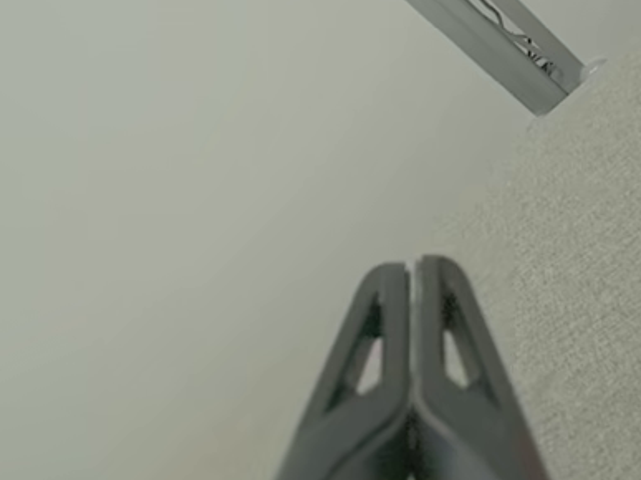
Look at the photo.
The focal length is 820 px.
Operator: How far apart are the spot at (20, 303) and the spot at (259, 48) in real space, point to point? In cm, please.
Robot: 42.7 cm
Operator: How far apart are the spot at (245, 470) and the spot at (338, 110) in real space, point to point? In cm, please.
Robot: 40.4 cm
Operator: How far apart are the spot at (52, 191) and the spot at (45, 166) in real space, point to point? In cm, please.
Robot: 2.9 cm
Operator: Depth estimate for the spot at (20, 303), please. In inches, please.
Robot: 38.2 in
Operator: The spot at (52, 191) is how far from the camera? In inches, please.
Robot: 34.7 in
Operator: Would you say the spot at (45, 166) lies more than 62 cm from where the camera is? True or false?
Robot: true
